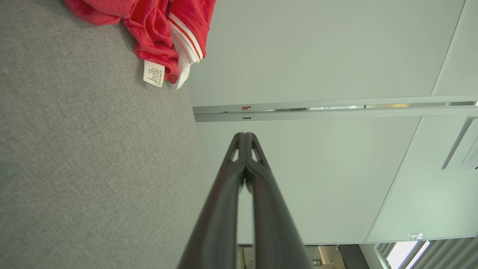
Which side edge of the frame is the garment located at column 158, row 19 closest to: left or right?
left
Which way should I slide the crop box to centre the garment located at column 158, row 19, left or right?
left
